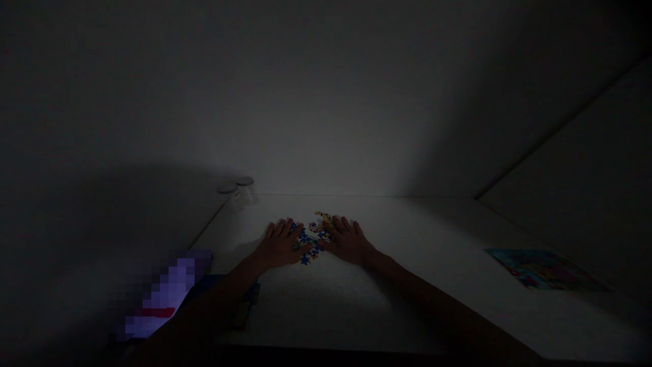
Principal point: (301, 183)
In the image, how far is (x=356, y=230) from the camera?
441mm

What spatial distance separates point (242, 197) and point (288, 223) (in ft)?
0.63

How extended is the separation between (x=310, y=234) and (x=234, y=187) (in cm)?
28.3

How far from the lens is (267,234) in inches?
16.71

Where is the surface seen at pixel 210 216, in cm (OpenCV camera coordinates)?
(-27.3, 13.4, 47.9)

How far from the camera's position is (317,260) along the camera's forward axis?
1.204ft

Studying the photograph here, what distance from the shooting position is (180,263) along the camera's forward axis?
329 millimetres

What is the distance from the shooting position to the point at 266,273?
13.43 inches

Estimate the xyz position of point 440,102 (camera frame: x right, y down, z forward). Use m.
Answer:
(0.429, -0.328, 0.488)

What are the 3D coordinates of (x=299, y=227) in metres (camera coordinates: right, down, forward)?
(-0.004, 0.167, 0.448)

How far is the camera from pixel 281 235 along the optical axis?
0.42 meters

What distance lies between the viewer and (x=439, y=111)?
0.50 m

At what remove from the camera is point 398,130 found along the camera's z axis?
51.7cm

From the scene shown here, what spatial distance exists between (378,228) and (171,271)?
21.66 inches

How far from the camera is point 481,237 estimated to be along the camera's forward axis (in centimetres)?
44.4
